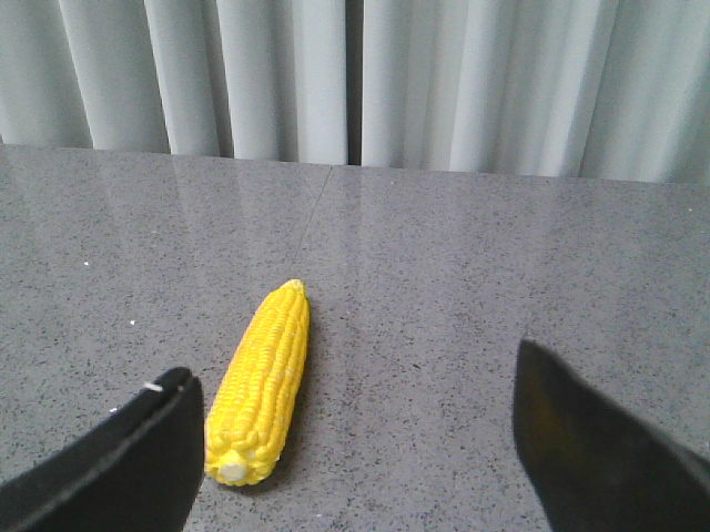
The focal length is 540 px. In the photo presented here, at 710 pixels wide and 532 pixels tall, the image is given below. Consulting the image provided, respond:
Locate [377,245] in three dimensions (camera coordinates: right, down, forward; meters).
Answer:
(0.026, -0.008, 0.549)

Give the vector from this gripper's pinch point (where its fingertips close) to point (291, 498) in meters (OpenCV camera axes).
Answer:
(-0.038, 0.109, 0.200)

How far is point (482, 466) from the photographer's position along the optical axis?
335 mm

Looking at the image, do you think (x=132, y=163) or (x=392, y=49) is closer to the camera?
(x=392, y=49)

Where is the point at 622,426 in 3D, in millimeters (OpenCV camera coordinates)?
(41, 26, 84)

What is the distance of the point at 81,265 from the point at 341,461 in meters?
0.326

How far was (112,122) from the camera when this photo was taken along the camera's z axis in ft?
2.424

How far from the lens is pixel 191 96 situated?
706mm

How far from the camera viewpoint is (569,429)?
0.092 m

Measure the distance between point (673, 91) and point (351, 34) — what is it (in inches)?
14.79

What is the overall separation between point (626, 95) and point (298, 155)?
410mm

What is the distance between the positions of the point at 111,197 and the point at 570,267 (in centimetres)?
50.2

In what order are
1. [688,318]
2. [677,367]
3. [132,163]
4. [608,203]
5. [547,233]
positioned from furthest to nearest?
[132,163] > [608,203] > [547,233] > [688,318] > [677,367]

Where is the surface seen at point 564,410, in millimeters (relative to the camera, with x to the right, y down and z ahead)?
(36, 27, 93)

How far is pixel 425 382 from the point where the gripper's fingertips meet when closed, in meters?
0.286

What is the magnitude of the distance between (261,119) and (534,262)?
0.392m

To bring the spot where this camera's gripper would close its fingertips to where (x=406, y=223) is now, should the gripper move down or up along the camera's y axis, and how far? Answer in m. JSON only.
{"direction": "up", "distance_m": 0.064}

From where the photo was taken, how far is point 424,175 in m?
0.689

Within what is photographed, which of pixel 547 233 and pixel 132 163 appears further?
pixel 132 163

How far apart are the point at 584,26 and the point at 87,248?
1.864 ft

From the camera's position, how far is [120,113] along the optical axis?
0.735 metres

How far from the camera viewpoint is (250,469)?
11.96 inches

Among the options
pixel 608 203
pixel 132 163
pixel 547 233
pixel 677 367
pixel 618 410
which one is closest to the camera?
pixel 618 410

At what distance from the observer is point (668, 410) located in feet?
1.218

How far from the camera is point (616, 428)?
0.272 feet

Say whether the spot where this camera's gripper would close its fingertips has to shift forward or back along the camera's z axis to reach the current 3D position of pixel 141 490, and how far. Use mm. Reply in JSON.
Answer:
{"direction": "back", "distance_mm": 30}

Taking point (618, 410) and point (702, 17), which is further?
point (702, 17)
